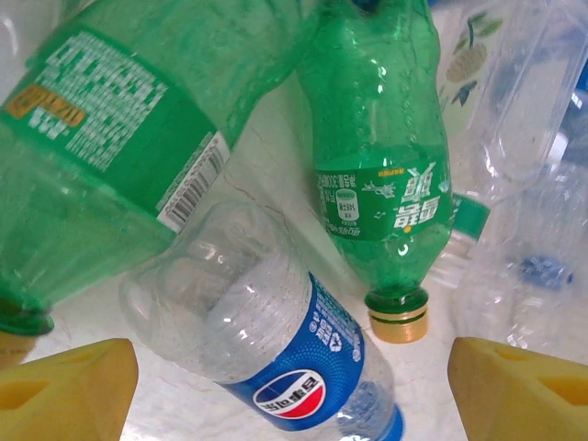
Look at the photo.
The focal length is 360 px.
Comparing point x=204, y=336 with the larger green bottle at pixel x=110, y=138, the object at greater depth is point x=204, y=336.
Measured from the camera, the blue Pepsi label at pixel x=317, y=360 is 130 mm away.
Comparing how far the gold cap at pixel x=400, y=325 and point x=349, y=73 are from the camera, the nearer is point x=349, y=73.
